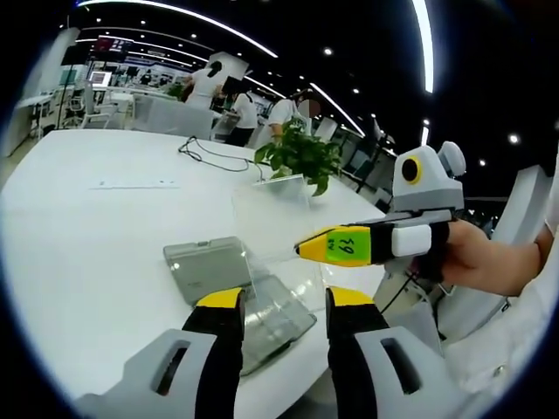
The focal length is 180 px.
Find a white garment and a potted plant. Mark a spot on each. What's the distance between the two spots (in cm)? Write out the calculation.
White garment: at (243, 106), depth ≈ 228.9 cm
Potted plant: at (300, 153), depth ≈ 66.4 cm
Offset in the image plane ≈ 138.9 cm
Depth offset = 228.9 − 66.4 = 162.5 cm
Total distance = √(offset in the image plane² + depth offset²) = √(138.9² + 162.5²) = 213.8 cm
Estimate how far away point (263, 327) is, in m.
0.251
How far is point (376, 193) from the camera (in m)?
4.669
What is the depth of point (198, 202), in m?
0.467
